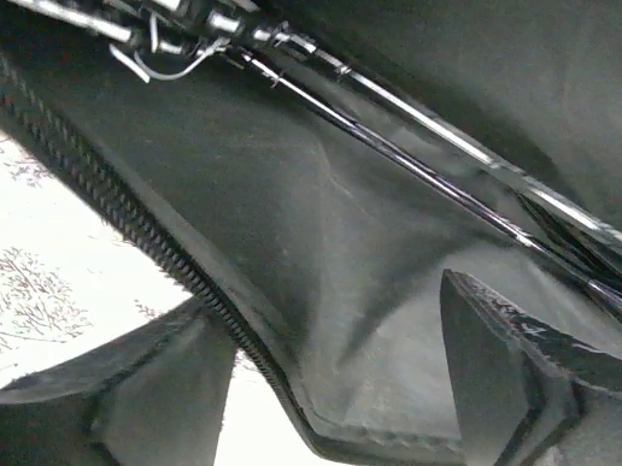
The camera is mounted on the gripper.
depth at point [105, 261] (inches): 9
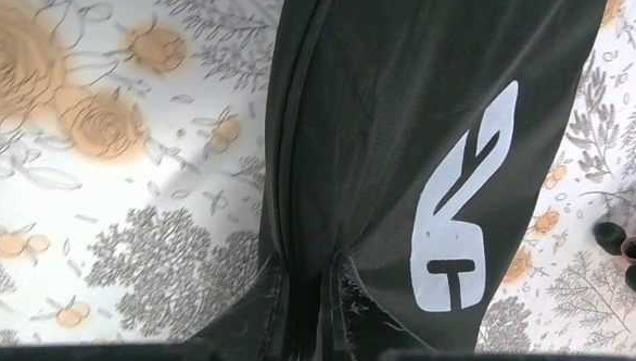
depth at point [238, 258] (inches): 10
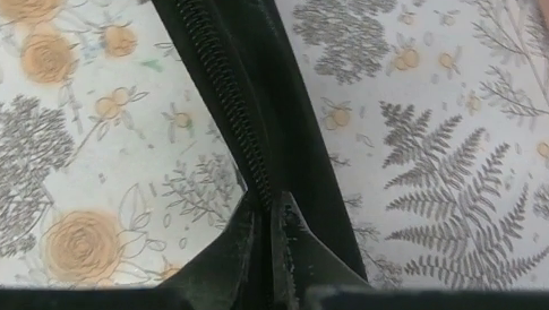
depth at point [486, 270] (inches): 12
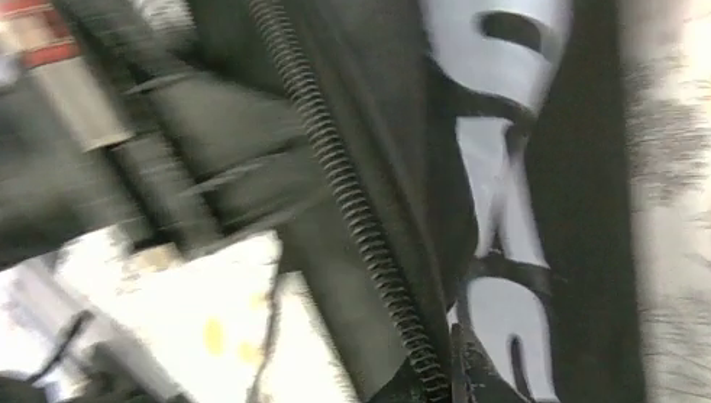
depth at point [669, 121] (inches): 11
